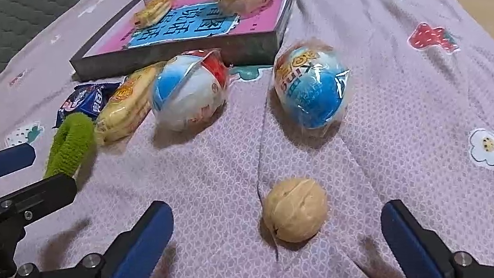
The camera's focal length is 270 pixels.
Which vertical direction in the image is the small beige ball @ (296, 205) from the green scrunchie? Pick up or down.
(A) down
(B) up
A
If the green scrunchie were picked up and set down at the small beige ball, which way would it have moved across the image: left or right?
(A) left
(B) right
B
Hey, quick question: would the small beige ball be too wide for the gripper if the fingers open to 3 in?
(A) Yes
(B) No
B
